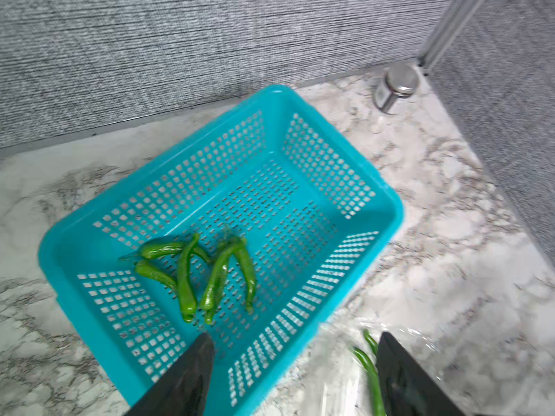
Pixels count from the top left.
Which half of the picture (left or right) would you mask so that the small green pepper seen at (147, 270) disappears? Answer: left
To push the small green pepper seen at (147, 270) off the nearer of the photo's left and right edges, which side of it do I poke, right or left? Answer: right
